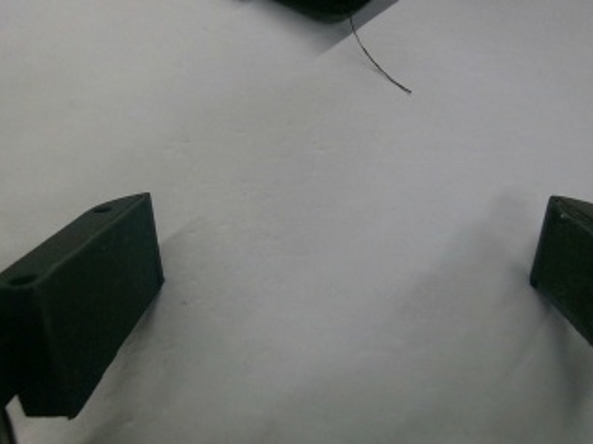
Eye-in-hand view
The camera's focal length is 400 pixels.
Q: Which one is less deep in the scene, point (x=164, y=302) or point (x=212, y=74)?
A: Point (x=164, y=302)
Q: Which one is less deep in the scene, point (x=219, y=126) or point (x=510, y=404)?
A: Point (x=510, y=404)
Q: Which one is less deep in the scene, point (x=484, y=119) or point (x=358, y=315)?
A: Point (x=358, y=315)
Q: Give me the range from the camera to point (x=445, y=56). Roughly is fine.
A: 12 cm
Q: Estimate how far point (x=445, y=56) lies from point (x=510, y=404) in the physical scene. Roughly is fine.
A: 10 cm
Q: What distance separates point (x=358, y=315) from point (x=164, y=302)? Roughly is fine.
A: 5 cm
